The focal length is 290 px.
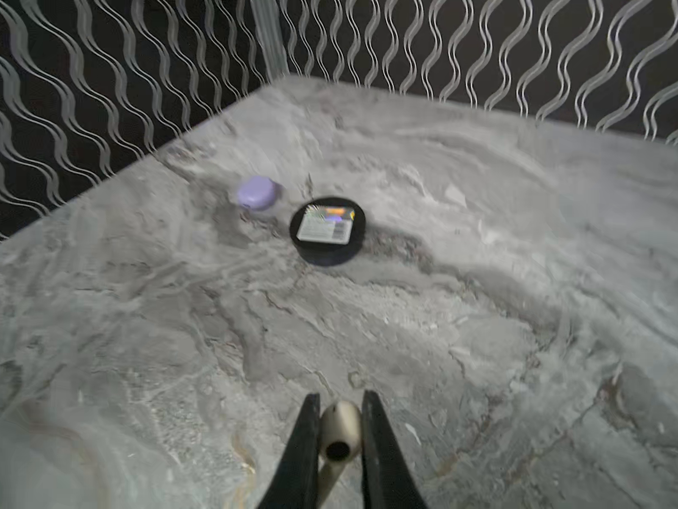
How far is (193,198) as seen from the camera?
388 millimetres

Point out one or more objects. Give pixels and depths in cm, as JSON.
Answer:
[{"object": "worktop", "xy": [520, 264], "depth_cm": 27.6}]

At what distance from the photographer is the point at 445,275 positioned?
0.276 metres

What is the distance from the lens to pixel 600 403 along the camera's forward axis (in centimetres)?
19.9

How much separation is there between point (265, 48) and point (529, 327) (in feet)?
2.412

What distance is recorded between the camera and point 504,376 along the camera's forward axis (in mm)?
215

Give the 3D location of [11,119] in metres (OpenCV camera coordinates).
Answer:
(-0.439, -0.168, 0.381)

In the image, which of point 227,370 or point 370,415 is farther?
point 227,370

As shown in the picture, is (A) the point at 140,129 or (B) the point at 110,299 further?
(A) the point at 140,129

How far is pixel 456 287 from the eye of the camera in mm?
266

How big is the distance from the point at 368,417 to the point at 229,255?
0.273m

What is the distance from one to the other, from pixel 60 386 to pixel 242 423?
165 millimetres

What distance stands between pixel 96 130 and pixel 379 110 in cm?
46.9

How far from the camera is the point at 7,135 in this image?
15.11 inches

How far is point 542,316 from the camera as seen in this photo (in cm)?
24.1

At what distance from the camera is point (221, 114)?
549 mm

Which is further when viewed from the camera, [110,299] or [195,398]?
[110,299]

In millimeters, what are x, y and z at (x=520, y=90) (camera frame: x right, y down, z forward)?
(303, -255, 464)
